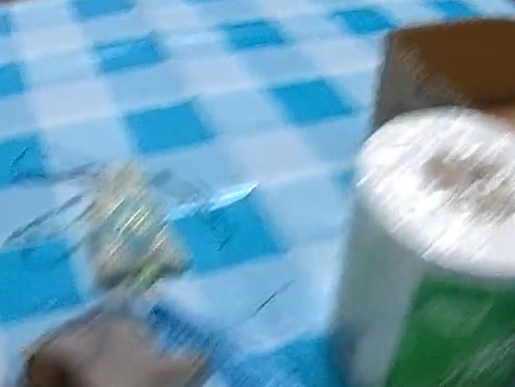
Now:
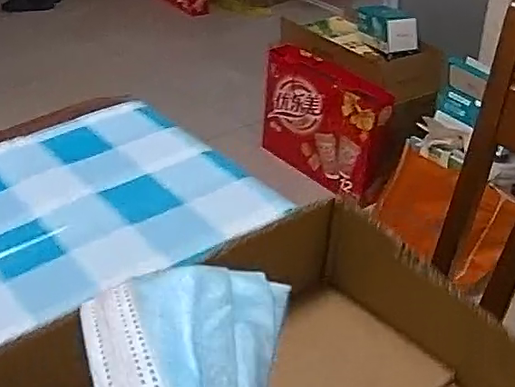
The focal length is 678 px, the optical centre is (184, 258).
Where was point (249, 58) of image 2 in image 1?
out of view
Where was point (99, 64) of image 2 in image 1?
out of view
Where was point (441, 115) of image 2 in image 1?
out of view
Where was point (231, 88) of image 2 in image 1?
hidden
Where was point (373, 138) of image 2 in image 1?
out of view
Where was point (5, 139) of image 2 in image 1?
out of view
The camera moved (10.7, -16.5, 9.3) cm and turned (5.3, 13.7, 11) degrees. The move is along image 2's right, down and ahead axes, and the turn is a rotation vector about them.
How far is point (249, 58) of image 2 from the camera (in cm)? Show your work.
Match in image 1: out of view, so can't triangulate
Depth by eye ≈ 258.7 cm
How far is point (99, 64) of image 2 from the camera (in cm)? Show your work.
Match in image 1: out of view, so can't triangulate
Depth by eye ≈ 256.3 cm
